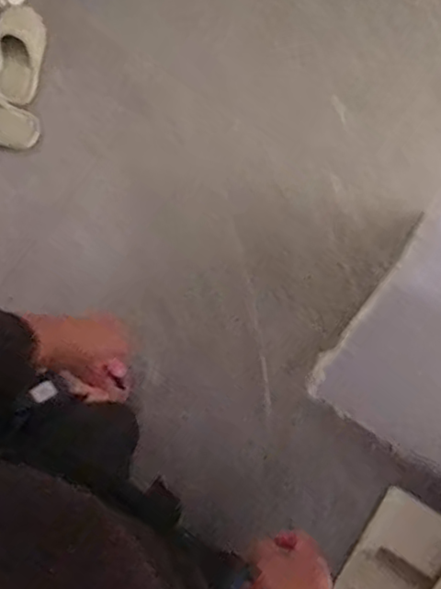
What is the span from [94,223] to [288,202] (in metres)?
0.47

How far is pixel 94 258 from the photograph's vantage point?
1612 mm

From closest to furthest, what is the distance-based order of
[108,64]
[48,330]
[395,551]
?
[48,330], [395,551], [108,64]

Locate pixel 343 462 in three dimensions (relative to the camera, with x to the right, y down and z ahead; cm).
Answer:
(25.3, 34.5, 135.7)

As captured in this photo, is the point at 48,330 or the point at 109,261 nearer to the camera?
the point at 48,330

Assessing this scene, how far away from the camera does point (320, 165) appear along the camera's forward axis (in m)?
1.62

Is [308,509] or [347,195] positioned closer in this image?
[308,509]

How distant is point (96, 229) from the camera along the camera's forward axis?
1.60 metres

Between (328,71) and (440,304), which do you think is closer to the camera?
(440,304)

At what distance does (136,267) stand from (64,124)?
37.2 centimetres

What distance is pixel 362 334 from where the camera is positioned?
4.518 ft

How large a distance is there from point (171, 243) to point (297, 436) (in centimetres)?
56.7

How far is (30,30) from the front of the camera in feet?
5.07

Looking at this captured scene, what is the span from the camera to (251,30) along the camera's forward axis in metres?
1.62

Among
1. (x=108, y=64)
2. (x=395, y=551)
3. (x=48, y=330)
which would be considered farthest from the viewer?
(x=108, y=64)

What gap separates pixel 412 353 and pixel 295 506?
400mm

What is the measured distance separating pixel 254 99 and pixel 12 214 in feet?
2.08

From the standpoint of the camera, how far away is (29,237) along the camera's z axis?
1585 millimetres

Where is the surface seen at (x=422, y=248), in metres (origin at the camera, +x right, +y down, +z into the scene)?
(0.405, -0.093, 1.317)

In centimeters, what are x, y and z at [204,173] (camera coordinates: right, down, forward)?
(-3.8, -29.4, 161.9)

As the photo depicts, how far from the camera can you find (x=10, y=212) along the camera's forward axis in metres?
1.58

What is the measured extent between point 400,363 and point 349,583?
0.45 meters

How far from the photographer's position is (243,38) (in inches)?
63.62
